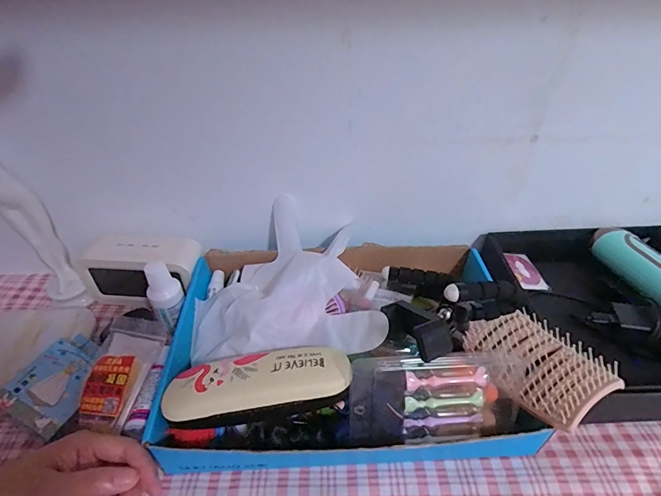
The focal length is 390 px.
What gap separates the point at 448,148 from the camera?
422 mm

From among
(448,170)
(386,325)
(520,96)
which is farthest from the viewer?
(448,170)

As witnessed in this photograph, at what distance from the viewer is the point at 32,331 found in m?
0.426

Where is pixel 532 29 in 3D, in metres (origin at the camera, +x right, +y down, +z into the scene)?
(0.180, -0.195, 0.347)

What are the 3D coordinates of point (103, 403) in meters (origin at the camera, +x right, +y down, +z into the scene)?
(-0.198, 0.136, 0.339)

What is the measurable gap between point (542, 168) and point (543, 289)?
0.451 ft

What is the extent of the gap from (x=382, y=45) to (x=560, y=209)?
0.978 feet

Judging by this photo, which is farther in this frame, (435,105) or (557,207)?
(557,207)

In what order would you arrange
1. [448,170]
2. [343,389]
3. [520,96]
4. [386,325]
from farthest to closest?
[448,170]
[520,96]
[386,325]
[343,389]

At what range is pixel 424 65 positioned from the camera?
0.369 m

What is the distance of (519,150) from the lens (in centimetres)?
42.0

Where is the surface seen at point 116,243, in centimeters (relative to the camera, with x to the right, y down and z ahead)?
(-24.5, -0.5, 44.6)

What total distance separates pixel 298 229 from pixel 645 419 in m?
0.390

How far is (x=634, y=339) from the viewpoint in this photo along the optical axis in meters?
0.368

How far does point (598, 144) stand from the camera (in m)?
0.423

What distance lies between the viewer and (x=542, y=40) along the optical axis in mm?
352

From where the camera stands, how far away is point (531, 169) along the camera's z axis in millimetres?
436

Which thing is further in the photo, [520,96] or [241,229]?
[241,229]

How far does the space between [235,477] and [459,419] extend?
0.194 m

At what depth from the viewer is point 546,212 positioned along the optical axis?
1.568 feet

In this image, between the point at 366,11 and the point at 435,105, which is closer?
the point at 366,11

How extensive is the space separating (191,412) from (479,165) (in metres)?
0.377

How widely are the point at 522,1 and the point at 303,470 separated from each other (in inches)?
17.52
